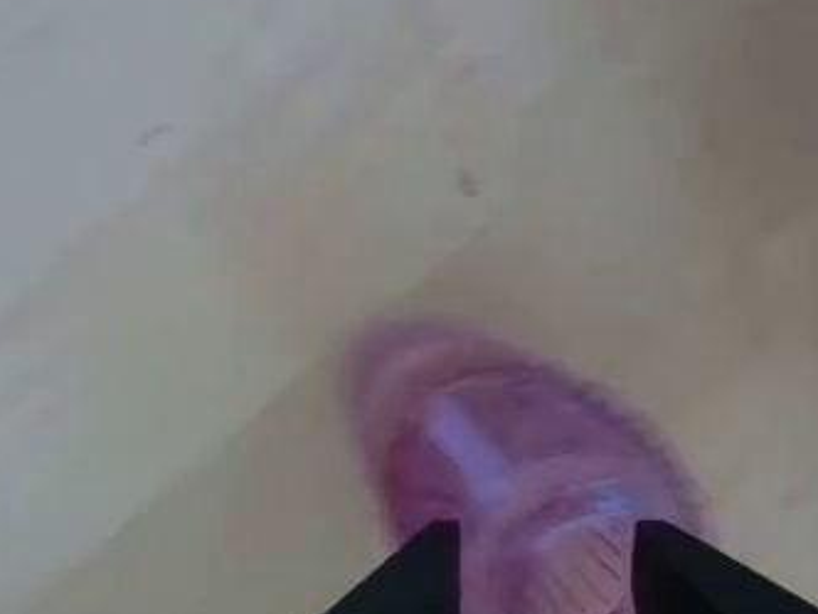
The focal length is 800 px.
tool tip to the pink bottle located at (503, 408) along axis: 6.9 centimetres
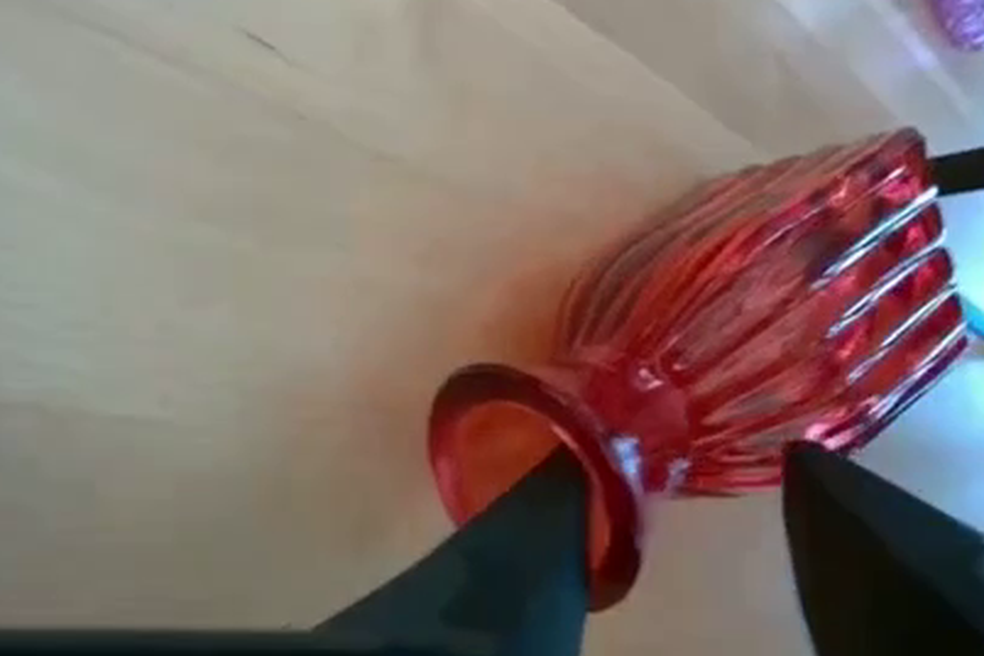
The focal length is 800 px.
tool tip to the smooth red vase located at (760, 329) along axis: 2.3 centimetres
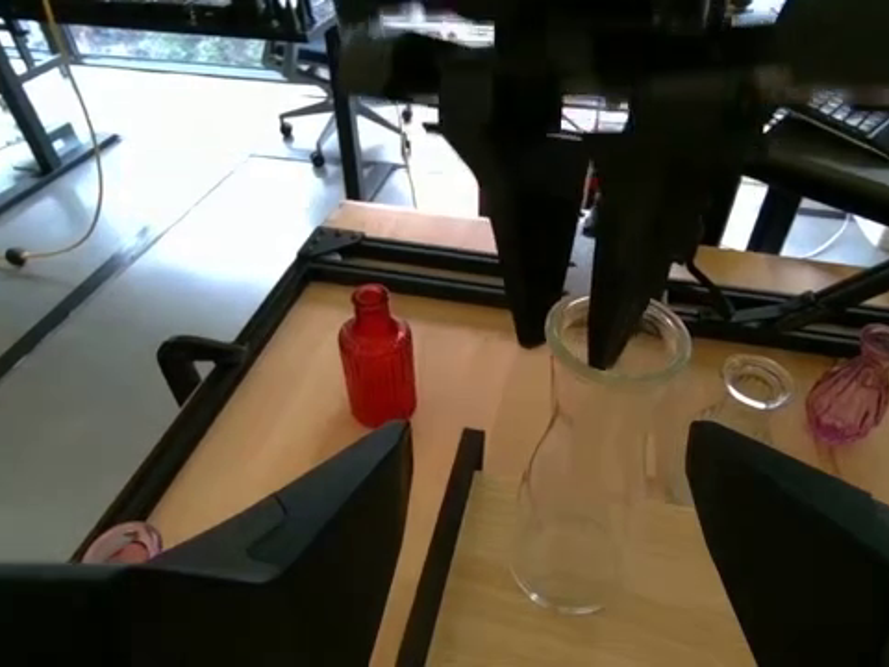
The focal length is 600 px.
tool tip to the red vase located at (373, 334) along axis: 35.3 centimetres
